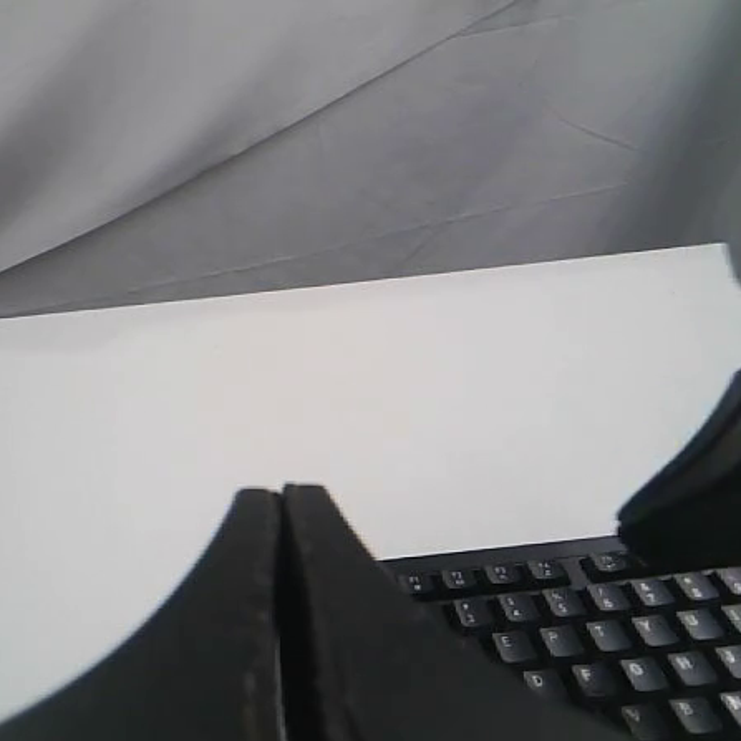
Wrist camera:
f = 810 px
how to center the jaws on the keyboard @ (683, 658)? left or right, up or down, how much
A) right: 15.8 centimeters and down: 14.9 centimeters
B) left: 15.8 centimeters and up: 14.9 centimeters
C) right: 15.8 centimeters and up: 14.9 centimeters
D) left: 15.8 centimeters and down: 14.9 centimeters
Answer:
A
how far forward along the tool axis is the keyboard relative to the finger tips
A) 64.8 centimeters
B) 25.4 centimeters
C) 15.9 centimeters
D) 40.6 centimeters
Answer:
C
